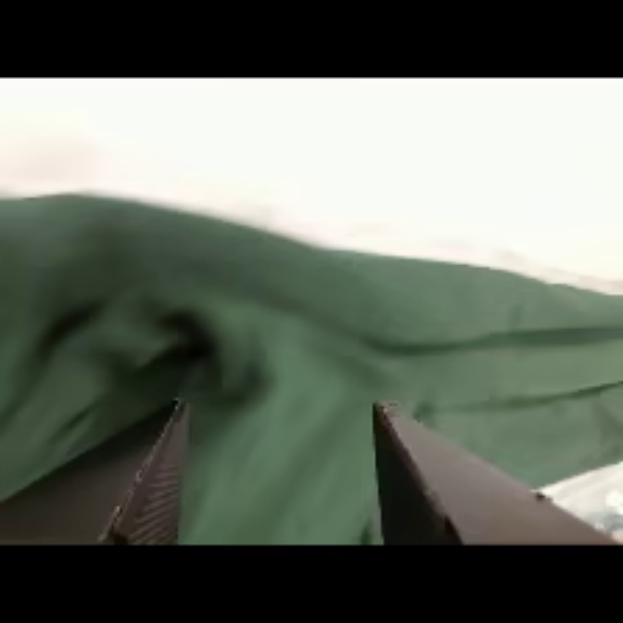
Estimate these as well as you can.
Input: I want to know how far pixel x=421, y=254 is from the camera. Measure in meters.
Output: 0.331 meters.
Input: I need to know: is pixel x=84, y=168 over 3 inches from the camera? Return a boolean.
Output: True
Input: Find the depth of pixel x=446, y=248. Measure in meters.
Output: That's 0.348 meters.
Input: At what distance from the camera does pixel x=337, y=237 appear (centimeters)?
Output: Around 28.5 centimeters.
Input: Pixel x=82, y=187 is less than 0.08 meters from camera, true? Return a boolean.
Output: False
